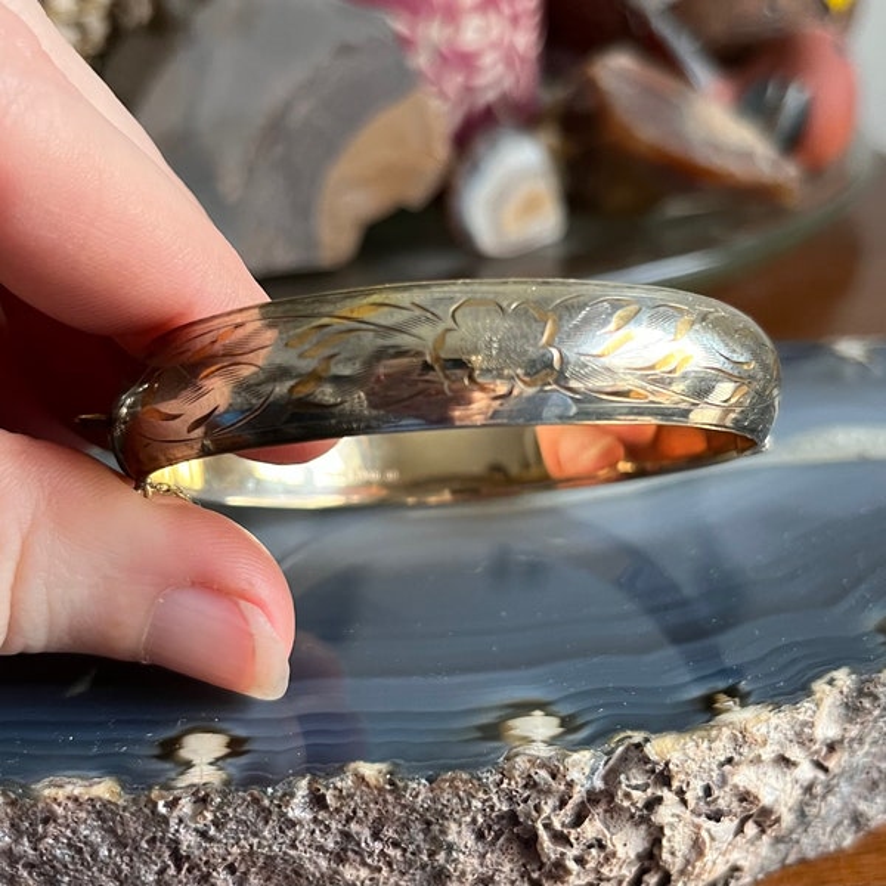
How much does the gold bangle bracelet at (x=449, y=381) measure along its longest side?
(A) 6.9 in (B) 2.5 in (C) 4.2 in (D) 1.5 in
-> (B)
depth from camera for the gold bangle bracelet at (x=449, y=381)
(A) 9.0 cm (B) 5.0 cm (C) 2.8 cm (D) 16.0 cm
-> (D)
